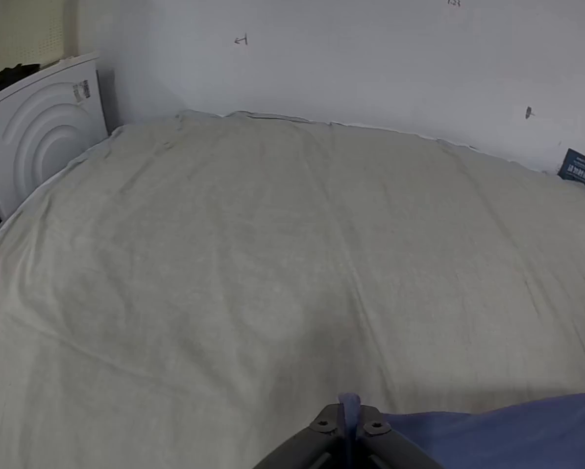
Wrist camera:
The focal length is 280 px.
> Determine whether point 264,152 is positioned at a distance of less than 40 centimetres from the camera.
no
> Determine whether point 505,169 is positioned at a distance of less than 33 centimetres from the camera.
no
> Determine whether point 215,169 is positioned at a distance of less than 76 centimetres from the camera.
yes
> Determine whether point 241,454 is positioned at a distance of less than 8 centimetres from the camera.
no
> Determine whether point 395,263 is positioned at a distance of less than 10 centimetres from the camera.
no
